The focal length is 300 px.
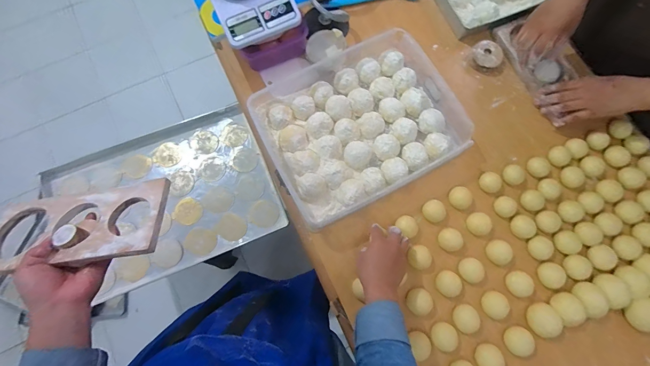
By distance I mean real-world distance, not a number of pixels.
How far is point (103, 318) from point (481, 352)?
1324 mm

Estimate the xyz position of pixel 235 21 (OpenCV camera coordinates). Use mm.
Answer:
(-163, -295, 545)

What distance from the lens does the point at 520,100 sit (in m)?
0.649

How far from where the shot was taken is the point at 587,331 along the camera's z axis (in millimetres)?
528

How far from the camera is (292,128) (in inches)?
23.42

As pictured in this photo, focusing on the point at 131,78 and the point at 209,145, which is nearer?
the point at 209,145

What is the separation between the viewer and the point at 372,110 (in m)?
0.626

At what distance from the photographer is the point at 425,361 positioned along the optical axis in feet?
1.676

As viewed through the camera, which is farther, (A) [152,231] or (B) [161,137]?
(B) [161,137]

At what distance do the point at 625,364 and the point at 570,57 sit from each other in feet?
2.006

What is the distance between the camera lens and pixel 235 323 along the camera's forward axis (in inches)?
17.14

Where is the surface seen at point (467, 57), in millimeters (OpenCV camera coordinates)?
(320, -280, 669)

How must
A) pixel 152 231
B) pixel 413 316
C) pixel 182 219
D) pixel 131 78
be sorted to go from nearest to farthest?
1. pixel 152 231
2. pixel 413 316
3. pixel 182 219
4. pixel 131 78

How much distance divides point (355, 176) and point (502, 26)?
1.581 ft

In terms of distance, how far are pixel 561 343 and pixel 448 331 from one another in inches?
8.15

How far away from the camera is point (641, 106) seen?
1.796ft

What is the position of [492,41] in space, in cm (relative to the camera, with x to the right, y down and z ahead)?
(36.5, -30.8, 65.1)

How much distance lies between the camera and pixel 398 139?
59.9 centimetres

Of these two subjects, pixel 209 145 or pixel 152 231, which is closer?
pixel 152 231

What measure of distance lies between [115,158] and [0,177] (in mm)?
1074

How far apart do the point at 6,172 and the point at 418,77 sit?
190.6 cm

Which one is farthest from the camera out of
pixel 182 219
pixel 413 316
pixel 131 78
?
pixel 131 78

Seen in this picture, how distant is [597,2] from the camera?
618 millimetres
